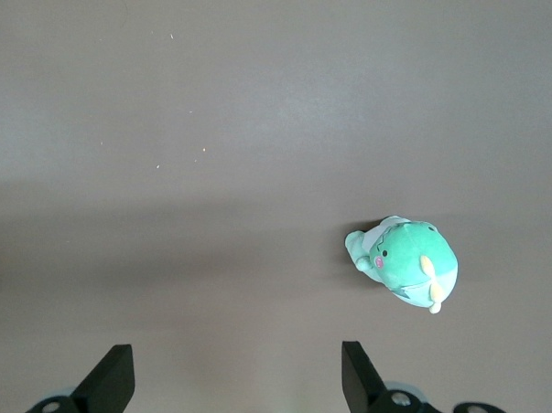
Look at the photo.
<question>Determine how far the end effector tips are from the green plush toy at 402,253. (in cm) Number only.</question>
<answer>33.2</answer>
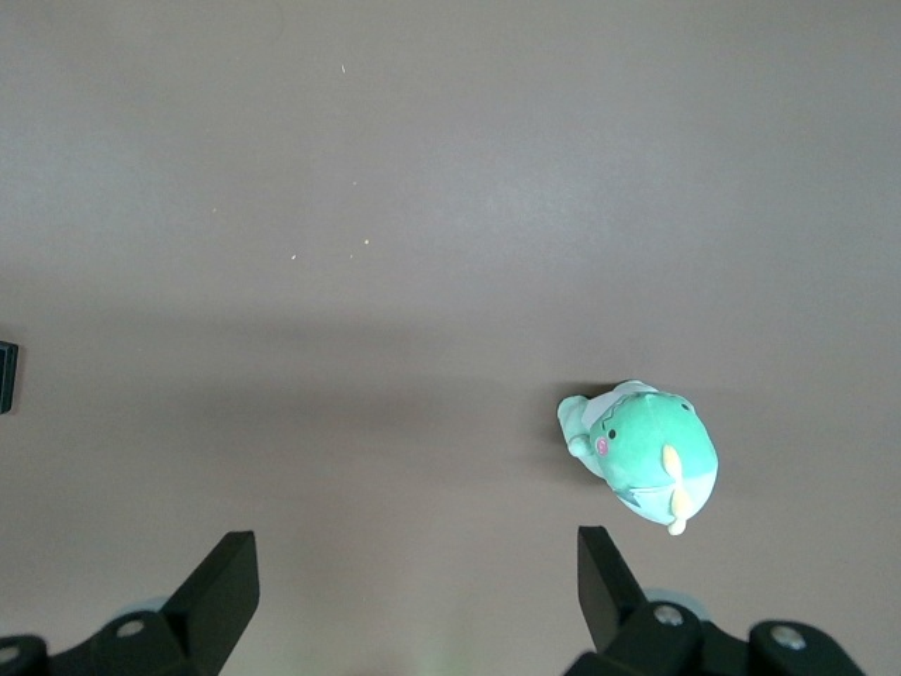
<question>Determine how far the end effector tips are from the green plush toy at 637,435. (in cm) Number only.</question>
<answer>32.9</answer>
